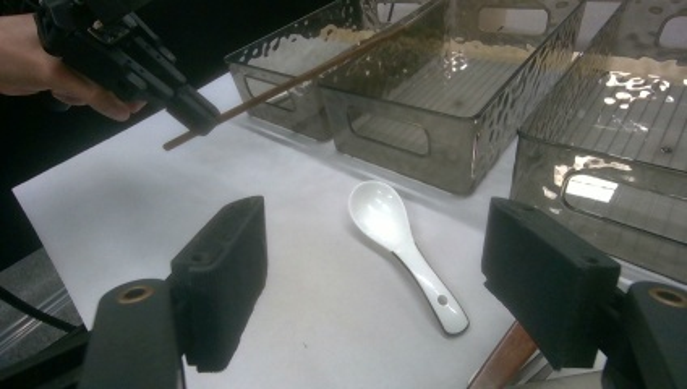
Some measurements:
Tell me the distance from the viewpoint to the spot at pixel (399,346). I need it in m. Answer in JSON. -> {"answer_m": 0.214}
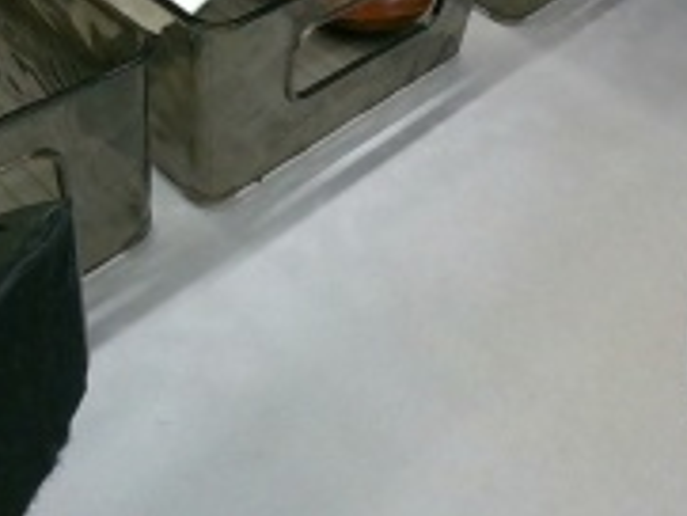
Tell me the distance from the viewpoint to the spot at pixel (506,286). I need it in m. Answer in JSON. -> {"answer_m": 0.281}
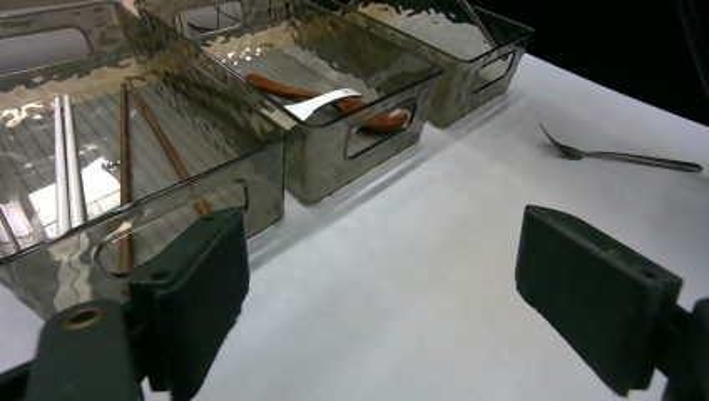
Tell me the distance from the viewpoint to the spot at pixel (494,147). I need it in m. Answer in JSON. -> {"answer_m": 0.377}
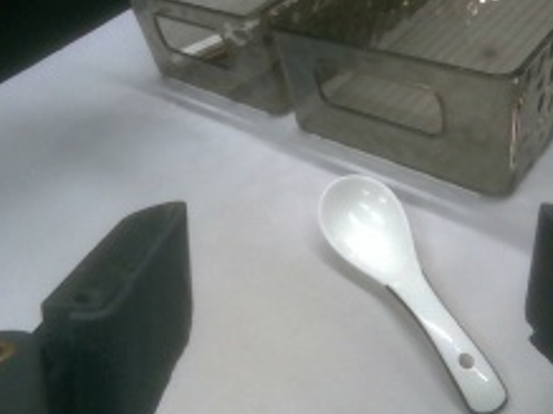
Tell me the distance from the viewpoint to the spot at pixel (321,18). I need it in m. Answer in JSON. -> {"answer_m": 0.364}
